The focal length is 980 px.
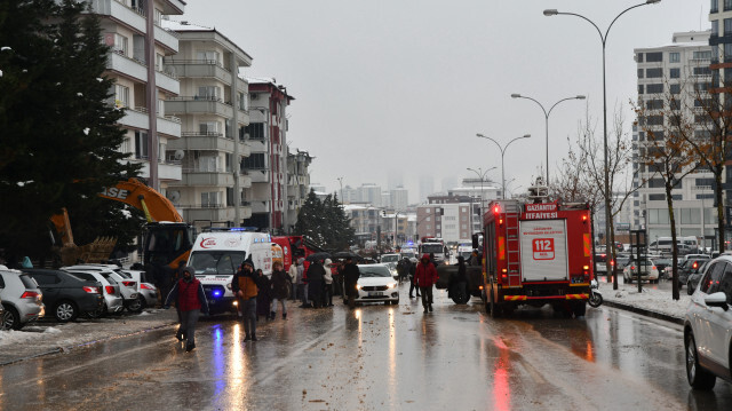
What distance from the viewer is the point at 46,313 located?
27016 mm

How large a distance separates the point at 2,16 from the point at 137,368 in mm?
12059

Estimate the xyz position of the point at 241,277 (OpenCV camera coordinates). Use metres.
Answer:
(-2.64, 1.53, 20.83)

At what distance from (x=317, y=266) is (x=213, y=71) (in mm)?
38207

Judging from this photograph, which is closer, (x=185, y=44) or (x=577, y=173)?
(x=577, y=173)

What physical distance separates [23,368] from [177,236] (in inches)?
833

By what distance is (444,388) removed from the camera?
12.3m

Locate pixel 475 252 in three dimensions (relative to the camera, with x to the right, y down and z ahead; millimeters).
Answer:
(4015, 1724, 36031)

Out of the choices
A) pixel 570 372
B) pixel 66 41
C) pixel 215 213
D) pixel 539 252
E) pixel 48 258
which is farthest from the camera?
pixel 215 213

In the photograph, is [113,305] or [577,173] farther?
[577,173]

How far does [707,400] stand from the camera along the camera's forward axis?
437 inches

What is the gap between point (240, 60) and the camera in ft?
253

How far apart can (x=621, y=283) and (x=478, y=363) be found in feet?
127

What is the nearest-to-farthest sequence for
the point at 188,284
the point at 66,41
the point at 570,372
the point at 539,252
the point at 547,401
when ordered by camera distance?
the point at 547,401 → the point at 570,372 → the point at 188,284 → the point at 539,252 → the point at 66,41

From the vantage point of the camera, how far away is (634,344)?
18078 millimetres

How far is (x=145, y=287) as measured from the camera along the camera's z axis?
33.0 metres

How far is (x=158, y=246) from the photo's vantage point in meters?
37.6

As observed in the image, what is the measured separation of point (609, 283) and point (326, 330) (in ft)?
88.4

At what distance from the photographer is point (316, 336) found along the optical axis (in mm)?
21250

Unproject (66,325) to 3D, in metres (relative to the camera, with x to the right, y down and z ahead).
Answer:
(-7.79, 3.13, 25.55)

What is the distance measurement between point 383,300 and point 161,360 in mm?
18235

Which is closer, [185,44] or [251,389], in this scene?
[251,389]

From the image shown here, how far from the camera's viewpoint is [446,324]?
23953 millimetres
